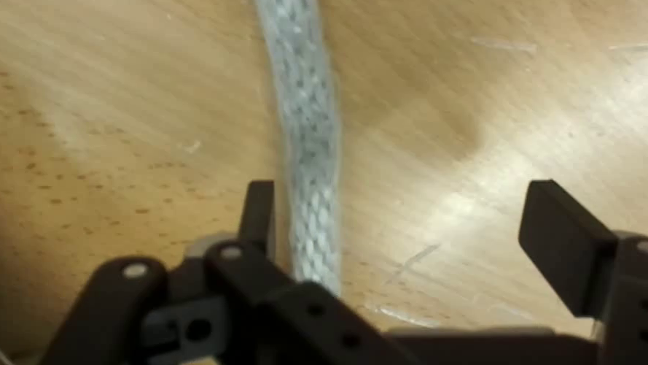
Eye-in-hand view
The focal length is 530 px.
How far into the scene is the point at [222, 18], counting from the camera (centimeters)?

15.6 centimeters

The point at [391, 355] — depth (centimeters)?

7.8 centimeters

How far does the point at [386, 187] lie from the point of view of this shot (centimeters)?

18.4 centimeters

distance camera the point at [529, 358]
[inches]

3.5 inches

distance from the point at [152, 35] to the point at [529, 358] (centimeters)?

13.0 centimeters

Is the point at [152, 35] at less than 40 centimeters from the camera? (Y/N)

Y

